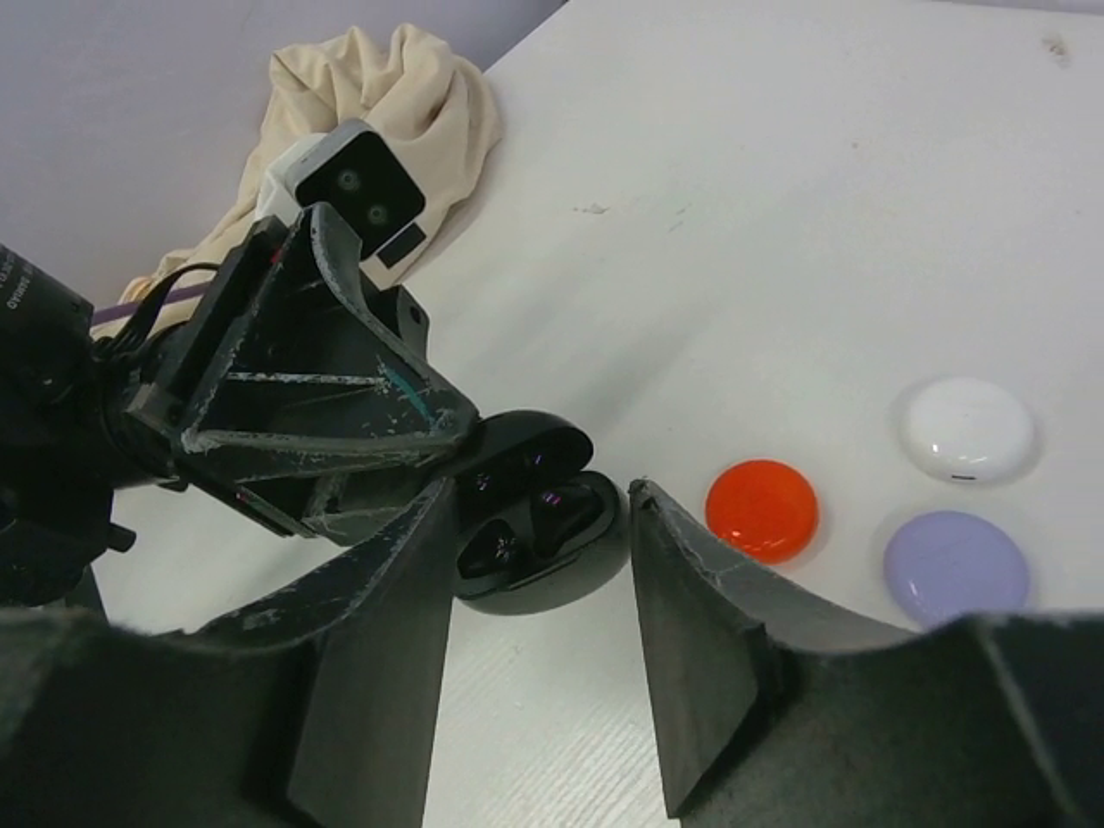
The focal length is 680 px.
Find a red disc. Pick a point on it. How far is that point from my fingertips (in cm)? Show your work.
Where the fingertips would meet: at (543, 492), depth ≈ 14.9 cm
Red disc: at (763, 509), depth ≈ 29.4 cm
Forward = object depth - fingertip depth = 29.4 - 14.9 = 14.5 cm
Right of the fingertips ≈ 9.4 cm
Down from the fingertips ≈ 2.4 cm
Straight-line distance = sqrt(forward^2 + right^2 + down^2) = sqrt(14.5^2 + 9.4^2 + 2.4^2) = 17.4 cm
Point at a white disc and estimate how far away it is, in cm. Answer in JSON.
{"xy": [966, 428], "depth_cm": 28.0}
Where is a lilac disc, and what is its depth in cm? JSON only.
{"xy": [954, 564], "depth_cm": 25.4}
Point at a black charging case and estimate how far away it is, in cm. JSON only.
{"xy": [535, 535], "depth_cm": 15.8}
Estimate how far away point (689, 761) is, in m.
0.09
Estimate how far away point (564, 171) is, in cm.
52.1
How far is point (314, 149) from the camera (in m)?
0.26
